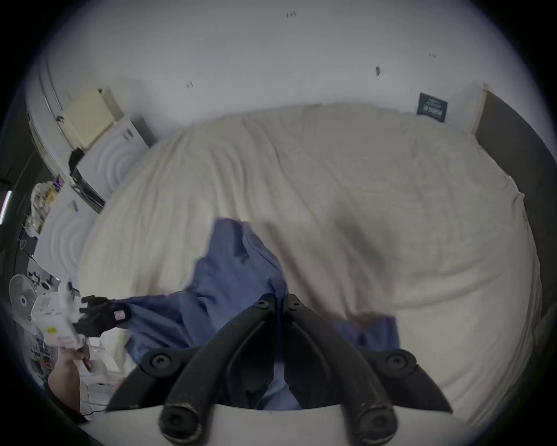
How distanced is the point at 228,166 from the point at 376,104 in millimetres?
724

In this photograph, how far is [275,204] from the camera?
0.312 metres

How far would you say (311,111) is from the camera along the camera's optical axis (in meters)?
0.555

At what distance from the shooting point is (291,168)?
1.193 ft

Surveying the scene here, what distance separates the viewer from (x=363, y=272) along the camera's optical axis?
215 millimetres

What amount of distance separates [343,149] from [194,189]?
405mm

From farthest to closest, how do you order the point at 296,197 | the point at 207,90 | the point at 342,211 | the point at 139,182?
1. the point at 207,90
2. the point at 139,182
3. the point at 296,197
4. the point at 342,211

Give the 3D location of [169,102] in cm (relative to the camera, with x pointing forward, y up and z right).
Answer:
(74.8, 80.4, -72.5)

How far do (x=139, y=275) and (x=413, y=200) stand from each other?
634 mm

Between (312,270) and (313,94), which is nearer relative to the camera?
(312,270)

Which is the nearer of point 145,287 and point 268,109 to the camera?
point 145,287

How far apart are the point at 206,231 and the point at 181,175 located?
0.960 feet

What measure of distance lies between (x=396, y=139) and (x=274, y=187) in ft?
1.308

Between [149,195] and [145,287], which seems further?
[149,195]

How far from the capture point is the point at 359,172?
31.8cm

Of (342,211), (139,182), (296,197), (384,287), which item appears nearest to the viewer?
(384,287)

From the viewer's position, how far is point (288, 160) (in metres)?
0.383

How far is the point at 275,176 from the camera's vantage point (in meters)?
0.355

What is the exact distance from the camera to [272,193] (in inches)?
13.00

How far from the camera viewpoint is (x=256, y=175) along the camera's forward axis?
1.215ft

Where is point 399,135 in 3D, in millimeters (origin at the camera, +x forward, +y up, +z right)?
(375, 272, 375)

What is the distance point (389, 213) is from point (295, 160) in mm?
242

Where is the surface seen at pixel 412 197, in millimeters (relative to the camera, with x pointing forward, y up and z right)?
(256, 51, 269)
